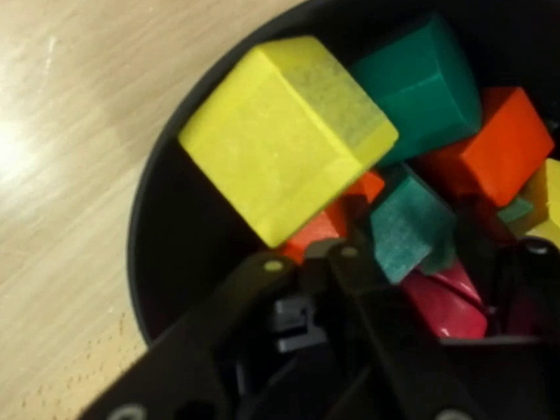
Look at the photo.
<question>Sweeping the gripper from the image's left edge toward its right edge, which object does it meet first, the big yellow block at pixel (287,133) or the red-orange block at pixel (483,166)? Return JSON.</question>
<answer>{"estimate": "the big yellow block"}</answer>
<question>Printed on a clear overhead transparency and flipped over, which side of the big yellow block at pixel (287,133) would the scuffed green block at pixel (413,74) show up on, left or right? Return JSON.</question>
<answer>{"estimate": "left"}</answer>
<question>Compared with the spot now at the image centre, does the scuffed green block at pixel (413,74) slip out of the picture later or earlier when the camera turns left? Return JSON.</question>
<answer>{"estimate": "earlier"}</answer>
